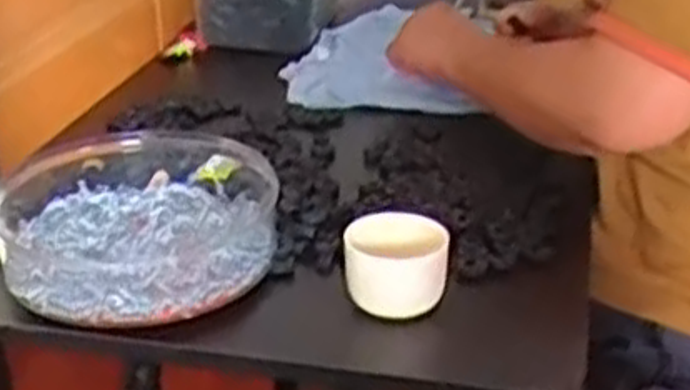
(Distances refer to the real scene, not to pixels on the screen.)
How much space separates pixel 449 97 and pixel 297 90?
152mm

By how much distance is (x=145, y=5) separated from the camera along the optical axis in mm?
1229

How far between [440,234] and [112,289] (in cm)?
22.0

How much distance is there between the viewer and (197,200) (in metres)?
0.817

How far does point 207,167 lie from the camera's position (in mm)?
863

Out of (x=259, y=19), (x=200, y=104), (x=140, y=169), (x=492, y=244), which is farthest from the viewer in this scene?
(x=259, y=19)

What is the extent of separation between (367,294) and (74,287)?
19.6 centimetres

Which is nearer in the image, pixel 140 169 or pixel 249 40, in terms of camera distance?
pixel 140 169

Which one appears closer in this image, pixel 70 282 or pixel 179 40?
pixel 70 282

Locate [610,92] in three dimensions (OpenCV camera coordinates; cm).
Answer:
(21.3, -8.3, 87.4)

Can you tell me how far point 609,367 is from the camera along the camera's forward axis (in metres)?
0.970

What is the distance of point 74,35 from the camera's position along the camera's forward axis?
1.241 meters

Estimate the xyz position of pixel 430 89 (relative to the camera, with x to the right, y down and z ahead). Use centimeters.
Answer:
(8.6, -10.7, 108.3)

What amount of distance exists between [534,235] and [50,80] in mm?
690

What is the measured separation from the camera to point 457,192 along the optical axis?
34.70 inches

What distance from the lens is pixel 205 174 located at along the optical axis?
0.867 meters

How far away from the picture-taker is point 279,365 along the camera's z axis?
2.246 ft

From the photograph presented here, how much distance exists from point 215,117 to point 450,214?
326mm

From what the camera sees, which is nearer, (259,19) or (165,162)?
(165,162)

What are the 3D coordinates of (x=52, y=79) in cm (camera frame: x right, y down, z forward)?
(-35.3, -14.0, 127.0)

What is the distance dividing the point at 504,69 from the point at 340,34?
0.406 meters

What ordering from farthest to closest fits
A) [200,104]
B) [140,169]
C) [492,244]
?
[200,104] → [140,169] → [492,244]

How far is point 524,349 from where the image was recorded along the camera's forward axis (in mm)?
676
